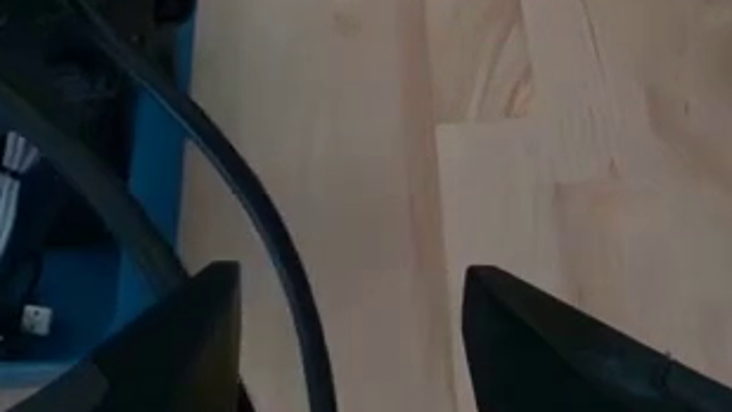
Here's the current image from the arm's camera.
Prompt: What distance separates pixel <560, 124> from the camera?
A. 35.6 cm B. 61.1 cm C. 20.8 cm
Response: A

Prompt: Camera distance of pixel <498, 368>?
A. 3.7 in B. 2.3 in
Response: A

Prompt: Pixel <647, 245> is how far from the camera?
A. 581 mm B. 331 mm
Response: B

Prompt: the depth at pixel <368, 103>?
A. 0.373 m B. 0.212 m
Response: A

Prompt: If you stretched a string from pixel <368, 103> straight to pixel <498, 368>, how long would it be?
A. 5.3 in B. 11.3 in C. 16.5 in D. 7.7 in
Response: B

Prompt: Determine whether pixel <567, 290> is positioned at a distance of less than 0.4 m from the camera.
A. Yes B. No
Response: A

